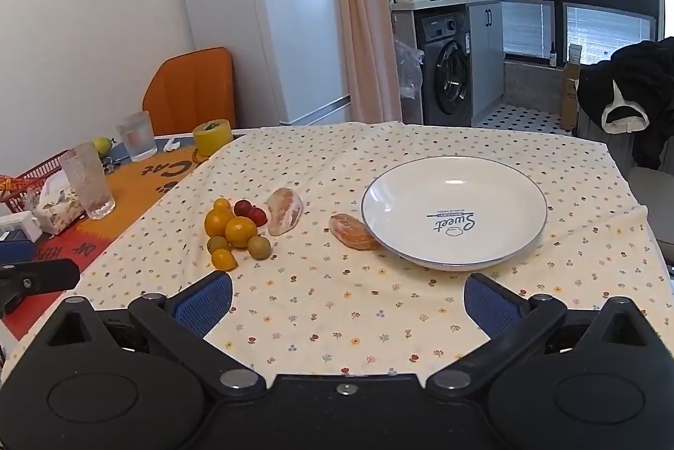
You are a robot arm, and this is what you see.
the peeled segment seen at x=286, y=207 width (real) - 2 inches.
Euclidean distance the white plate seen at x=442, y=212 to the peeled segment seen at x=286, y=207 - 8 inches.
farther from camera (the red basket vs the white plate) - The red basket.
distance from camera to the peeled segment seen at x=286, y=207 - 18 inches.
